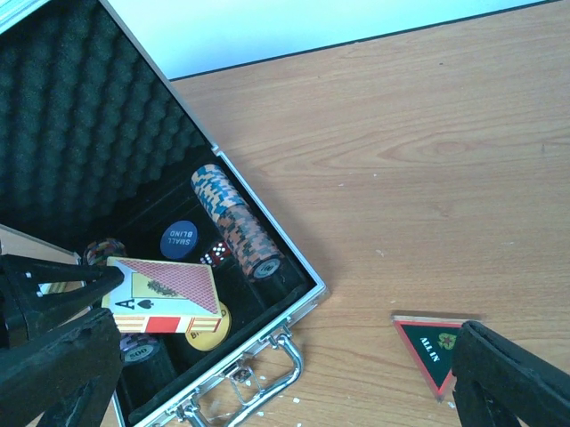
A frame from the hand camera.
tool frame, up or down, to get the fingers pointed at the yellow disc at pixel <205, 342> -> down
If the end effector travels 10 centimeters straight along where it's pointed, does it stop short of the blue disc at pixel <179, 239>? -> yes
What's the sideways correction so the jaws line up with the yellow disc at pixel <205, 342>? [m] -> 0.076 meters to the left
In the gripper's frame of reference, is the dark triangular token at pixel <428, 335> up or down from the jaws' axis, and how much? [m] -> 0.135 meters down
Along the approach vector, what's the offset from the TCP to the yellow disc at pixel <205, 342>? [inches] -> 6.1 inches
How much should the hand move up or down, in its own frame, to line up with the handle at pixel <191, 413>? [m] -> 0.196 meters down
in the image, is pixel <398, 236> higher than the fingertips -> yes
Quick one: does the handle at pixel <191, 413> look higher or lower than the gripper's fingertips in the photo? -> lower
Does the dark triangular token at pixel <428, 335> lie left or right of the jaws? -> right
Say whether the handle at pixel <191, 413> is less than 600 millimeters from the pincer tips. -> yes
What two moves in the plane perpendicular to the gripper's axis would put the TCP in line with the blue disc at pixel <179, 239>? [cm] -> 12.1 centimeters to the left, 13.3 centimeters down
